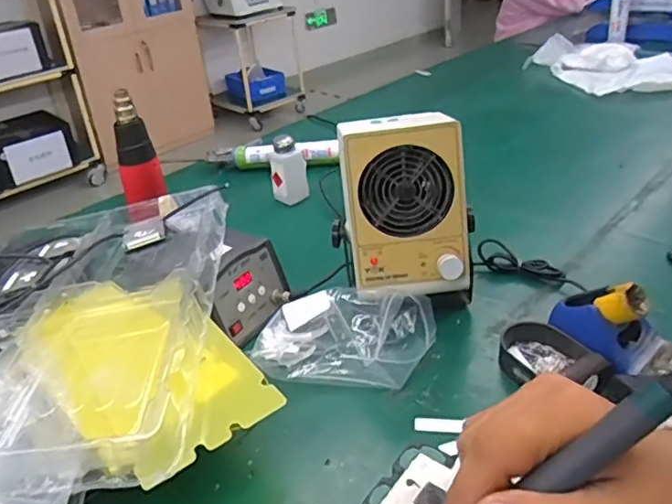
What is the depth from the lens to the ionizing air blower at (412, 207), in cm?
69.9
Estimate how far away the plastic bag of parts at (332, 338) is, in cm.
65.4
